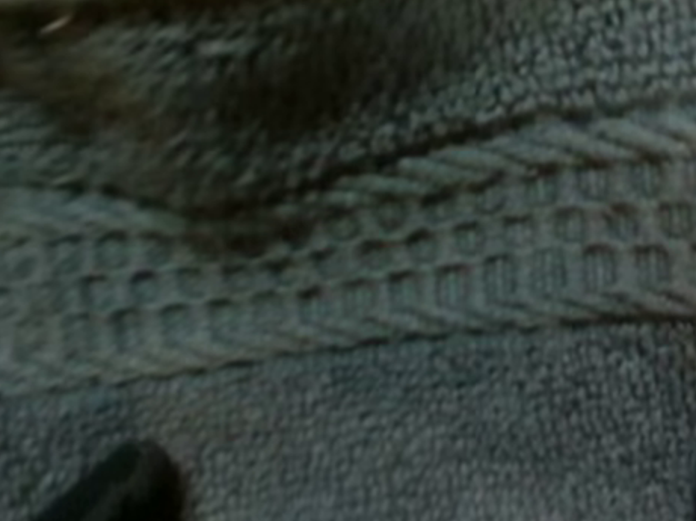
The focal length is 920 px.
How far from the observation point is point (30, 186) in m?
0.118

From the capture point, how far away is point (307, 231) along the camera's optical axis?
11.4 cm

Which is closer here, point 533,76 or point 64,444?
point 533,76

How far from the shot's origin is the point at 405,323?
117mm

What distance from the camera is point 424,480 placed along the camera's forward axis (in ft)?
0.408

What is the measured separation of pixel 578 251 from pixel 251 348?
4.4 cm

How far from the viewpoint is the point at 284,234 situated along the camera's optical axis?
11.4cm

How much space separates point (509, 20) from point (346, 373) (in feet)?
0.162

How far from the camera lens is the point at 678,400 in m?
0.116

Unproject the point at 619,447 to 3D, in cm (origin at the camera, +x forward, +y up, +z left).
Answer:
(12.0, -2.5, -3.6)

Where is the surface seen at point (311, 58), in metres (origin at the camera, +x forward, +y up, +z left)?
(0.103, 0.023, 0.004)

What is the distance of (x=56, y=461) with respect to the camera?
131mm

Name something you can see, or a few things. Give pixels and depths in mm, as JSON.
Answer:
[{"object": "folded towel", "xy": [394, 316], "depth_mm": 117}]

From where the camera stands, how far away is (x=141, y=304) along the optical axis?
0.121 metres

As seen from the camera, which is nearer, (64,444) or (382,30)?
(382,30)

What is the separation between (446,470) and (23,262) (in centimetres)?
6.2
